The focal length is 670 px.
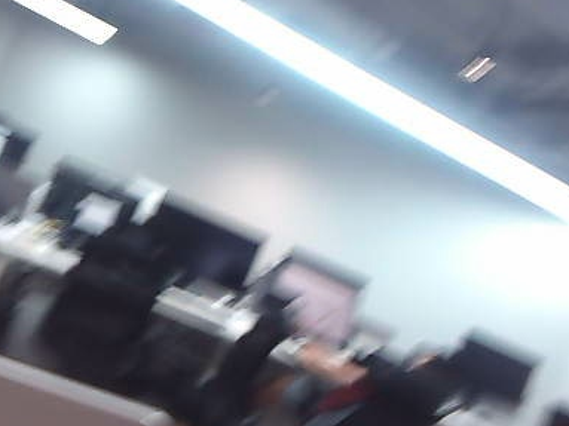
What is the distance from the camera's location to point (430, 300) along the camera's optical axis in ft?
19.682

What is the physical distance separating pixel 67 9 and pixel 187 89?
1204mm

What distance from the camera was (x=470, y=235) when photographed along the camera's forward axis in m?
6.106

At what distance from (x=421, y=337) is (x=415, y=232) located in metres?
0.908

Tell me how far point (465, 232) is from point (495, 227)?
0.881 feet

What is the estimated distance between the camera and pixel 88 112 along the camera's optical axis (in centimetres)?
570.4

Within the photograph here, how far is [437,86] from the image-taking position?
16.856ft

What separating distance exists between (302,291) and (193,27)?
283.5 cm

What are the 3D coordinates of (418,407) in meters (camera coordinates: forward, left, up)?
(2.416, -0.462, -0.676)

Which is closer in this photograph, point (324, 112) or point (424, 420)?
point (424, 420)

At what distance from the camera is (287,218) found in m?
5.893

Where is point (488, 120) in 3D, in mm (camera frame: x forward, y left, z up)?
(5331, -1556, 710)

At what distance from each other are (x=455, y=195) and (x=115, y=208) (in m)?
3.242

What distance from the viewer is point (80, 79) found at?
5704 millimetres

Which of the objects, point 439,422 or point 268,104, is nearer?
point 439,422

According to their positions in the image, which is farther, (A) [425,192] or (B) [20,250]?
(A) [425,192]

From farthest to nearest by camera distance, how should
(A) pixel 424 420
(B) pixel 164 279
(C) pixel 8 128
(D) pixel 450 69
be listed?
(D) pixel 450 69 → (C) pixel 8 128 → (B) pixel 164 279 → (A) pixel 424 420

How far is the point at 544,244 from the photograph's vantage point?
6.172m

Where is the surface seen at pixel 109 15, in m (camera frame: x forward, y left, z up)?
(5.735, 1.517, 1.714)

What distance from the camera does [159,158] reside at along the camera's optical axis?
5777 mm

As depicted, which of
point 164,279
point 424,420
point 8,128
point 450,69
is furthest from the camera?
point 450,69

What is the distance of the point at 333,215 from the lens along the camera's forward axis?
19.532 feet

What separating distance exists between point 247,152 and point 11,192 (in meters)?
2.196
